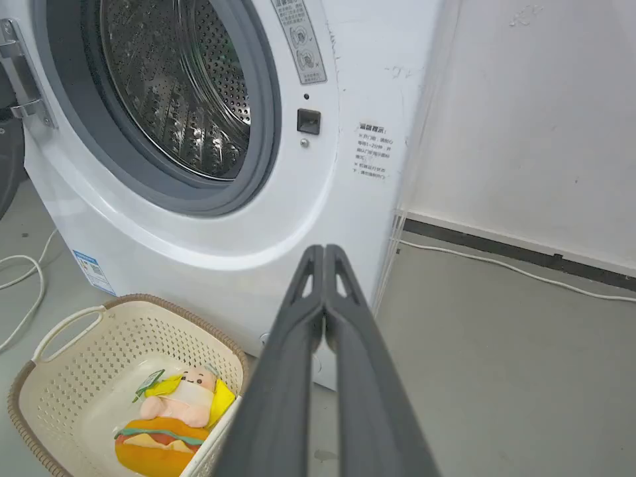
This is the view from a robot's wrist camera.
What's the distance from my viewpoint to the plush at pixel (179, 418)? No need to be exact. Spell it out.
Eighteen inches
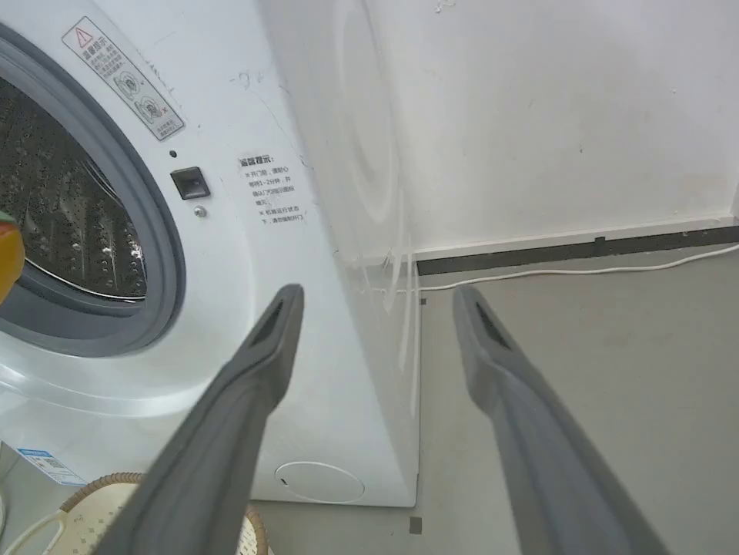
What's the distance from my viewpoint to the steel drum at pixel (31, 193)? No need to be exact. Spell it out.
Nineteen inches
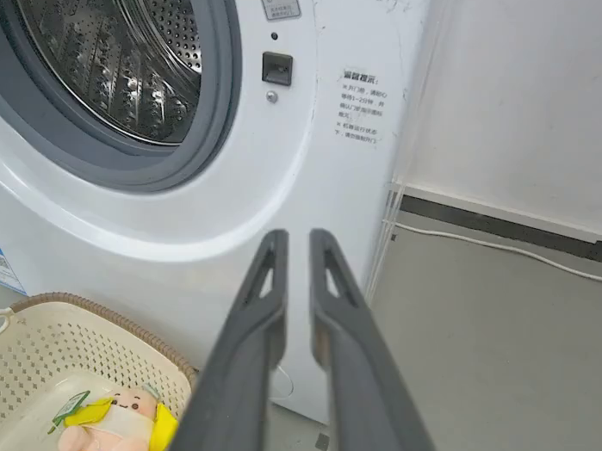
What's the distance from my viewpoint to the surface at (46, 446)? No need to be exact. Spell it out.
Twenty-one inches
